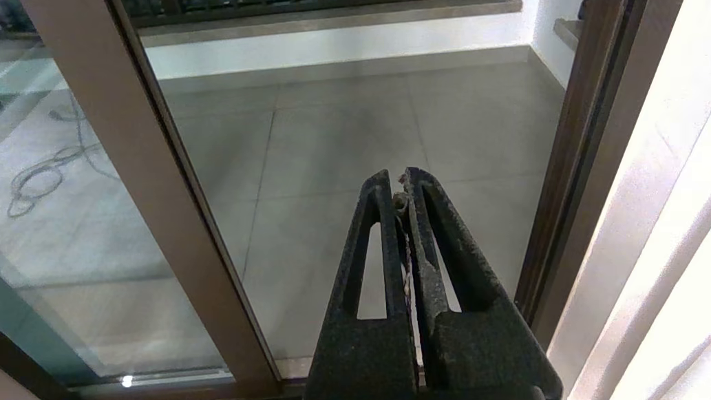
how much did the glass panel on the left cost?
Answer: i can't tell its price from a photo.
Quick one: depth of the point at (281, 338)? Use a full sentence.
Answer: The distance from the camera to the point at (281, 338) is 110.5 centimeters.
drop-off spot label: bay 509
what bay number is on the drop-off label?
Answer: the drop-off label says bay 509.
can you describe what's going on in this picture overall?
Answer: a black two-fingered gripper is pointing toward an open doorway with brown frames and a grey tiled floor beyond it. there's a glass panel on the left with a loose cable visible on the floor through it, and pale curtain-like fabric on the right. a low white wall runs along the far side of the tiles.
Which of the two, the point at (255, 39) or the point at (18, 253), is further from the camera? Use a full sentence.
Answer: Depth comparison of the point at (255, 39) and the point at (18, 253): the farther is the point at (255, 39).
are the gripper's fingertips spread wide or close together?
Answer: close together
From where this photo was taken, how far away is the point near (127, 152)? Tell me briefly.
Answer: The depth of the point near (127, 152) is 54.4 centimeters.
